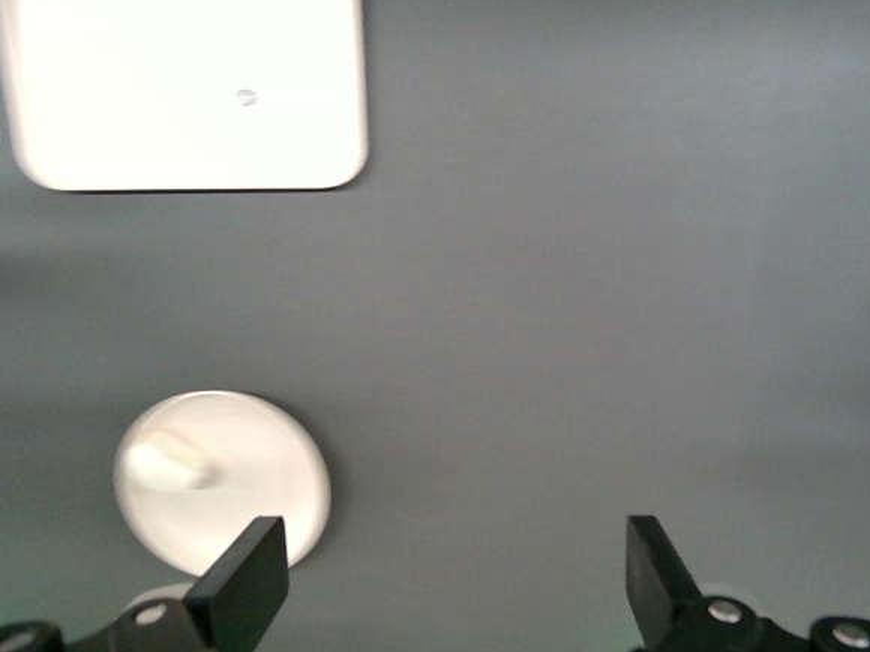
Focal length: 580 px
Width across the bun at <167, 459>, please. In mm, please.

About 78 millimeters.

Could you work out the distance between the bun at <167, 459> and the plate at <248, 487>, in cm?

About 8.0 centimeters.

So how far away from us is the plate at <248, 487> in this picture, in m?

About 0.574 meters.

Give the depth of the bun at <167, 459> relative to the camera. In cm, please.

About 53.4 centimeters.

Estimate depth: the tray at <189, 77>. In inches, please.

About 19.9 inches.

